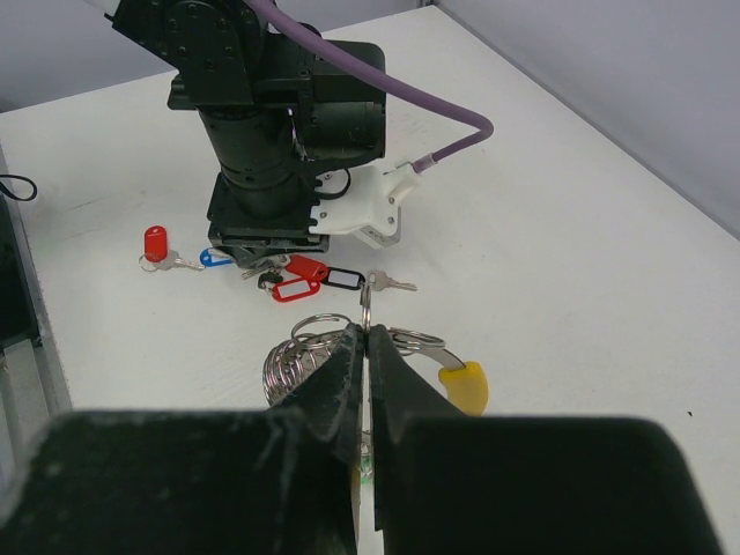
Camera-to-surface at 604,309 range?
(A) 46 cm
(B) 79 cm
A
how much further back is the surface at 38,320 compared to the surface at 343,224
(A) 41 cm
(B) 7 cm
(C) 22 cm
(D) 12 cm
B
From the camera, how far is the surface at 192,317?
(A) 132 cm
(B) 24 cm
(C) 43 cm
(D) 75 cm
C
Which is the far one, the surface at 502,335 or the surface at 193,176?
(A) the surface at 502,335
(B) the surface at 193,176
B
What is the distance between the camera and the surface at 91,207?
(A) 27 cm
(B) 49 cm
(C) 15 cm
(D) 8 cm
B
